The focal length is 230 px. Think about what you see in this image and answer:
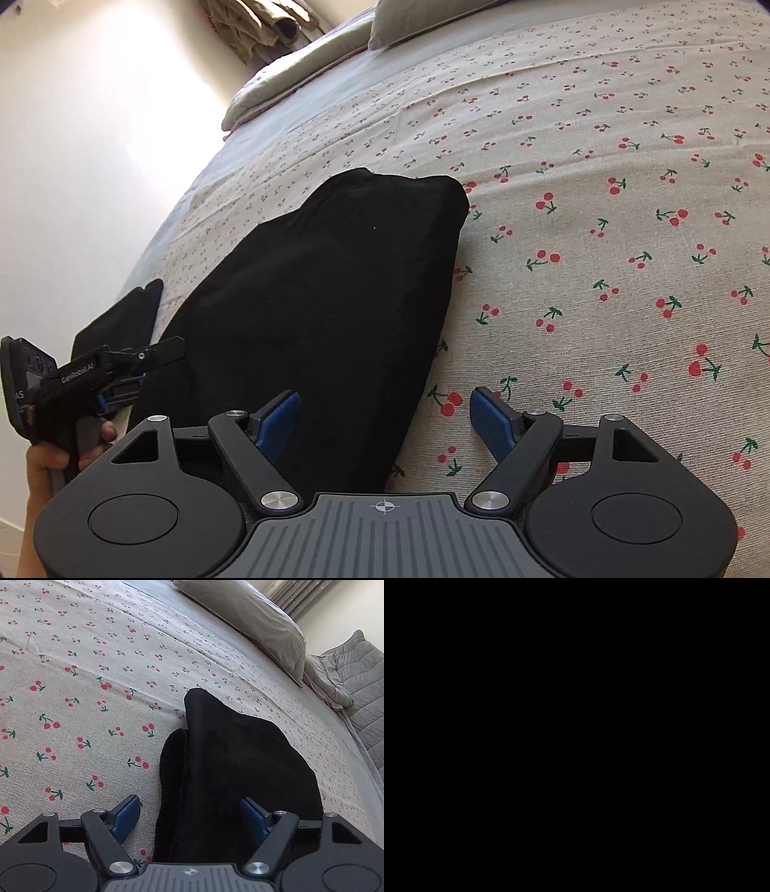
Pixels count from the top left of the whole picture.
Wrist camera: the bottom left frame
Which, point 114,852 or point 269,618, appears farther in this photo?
point 269,618

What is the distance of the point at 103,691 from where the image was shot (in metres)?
0.21

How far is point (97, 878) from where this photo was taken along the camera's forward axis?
0.168 feet

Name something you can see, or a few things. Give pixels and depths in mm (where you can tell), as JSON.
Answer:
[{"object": "cherry-print bedspread", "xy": [57, 674], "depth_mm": 187}, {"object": "black pants", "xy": [237, 770]}]

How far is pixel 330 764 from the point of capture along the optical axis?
56.6cm

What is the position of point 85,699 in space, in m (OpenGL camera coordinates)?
(-0.096, 0.033, -0.191)

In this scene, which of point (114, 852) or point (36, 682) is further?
point (36, 682)

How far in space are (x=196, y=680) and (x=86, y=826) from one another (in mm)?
294

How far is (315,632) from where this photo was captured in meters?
1.99

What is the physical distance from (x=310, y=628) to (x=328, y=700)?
1.35 metres

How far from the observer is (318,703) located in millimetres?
1017

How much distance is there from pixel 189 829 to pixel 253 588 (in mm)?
1066

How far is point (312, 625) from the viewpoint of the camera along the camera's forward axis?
6.712 ft

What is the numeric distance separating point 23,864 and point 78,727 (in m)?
0.14

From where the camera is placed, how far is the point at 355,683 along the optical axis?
130.1 cm

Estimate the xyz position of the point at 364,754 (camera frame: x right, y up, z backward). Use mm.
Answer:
(990, -93, -1050)

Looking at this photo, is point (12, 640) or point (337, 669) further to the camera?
point (337, 669)

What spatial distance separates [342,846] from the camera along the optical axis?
0.06m
